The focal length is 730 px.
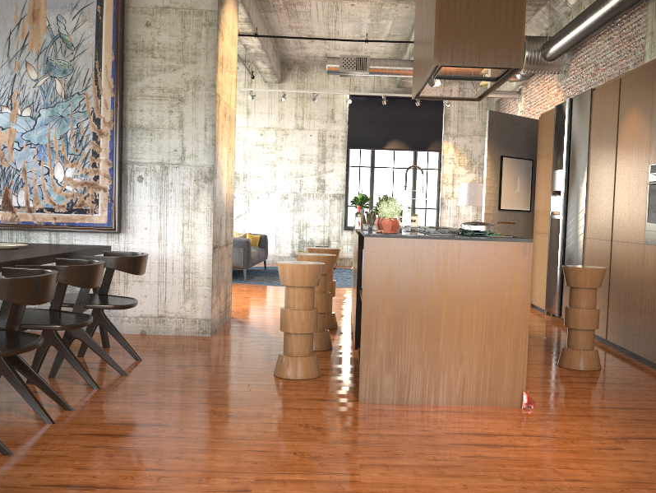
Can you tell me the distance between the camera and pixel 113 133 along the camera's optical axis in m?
7.90

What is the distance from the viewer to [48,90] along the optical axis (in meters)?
7.89

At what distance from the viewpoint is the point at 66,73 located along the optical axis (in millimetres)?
7881

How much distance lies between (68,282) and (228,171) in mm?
4120

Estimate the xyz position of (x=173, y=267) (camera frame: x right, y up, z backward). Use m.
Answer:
(-1.69, -0.23, -8.02)

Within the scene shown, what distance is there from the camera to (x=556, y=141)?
1025cm

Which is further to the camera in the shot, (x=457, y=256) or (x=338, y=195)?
(x=338, y=195)

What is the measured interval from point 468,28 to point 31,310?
12.6 ft

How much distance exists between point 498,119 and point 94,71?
21.6 ft

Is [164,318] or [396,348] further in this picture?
[164,318]

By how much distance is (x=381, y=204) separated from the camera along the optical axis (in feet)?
19.5

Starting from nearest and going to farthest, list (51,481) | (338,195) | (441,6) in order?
(51,481), (441,6), (338,195)

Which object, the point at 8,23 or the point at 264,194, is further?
the point at 264,194

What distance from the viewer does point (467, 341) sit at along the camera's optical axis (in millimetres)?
5360

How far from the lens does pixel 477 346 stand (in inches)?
211

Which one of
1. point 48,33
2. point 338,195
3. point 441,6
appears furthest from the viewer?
point 338,195

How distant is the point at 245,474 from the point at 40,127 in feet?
17.7

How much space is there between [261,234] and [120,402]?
11610mm

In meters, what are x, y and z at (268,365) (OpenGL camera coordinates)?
(-0.54, -1.08, -6.61)

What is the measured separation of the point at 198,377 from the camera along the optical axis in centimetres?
609

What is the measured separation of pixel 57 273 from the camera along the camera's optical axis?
14.8 ft

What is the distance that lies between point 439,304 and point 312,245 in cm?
1332

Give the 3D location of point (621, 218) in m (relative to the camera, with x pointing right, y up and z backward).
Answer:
(3.18, 0.30, -7.81)
